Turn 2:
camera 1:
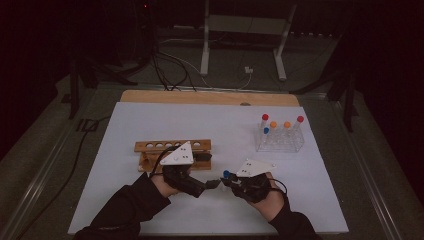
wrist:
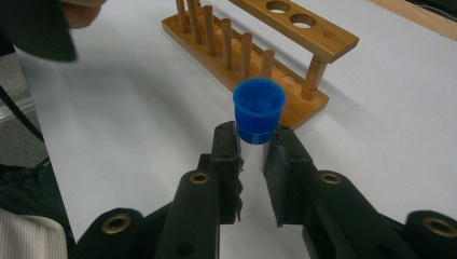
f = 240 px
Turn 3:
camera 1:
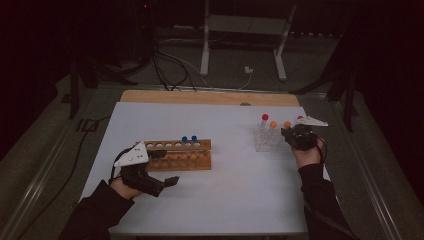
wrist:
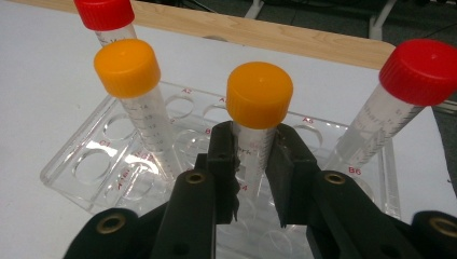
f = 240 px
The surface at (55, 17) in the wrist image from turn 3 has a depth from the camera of 32.2 cm.
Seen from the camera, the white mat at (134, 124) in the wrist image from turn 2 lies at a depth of 24.6 cm.
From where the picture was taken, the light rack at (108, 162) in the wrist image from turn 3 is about 19.1 cm away.
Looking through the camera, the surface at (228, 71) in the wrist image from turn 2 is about 26.9 cm away.
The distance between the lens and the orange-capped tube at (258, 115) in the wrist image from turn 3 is 5.7 cm.
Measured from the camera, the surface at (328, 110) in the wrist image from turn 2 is 25.5 cm away.
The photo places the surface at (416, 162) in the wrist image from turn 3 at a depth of 19.2 cm.
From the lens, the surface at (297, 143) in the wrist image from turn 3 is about 8.5 cm away.
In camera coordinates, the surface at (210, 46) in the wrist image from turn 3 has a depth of 28.5 cm.
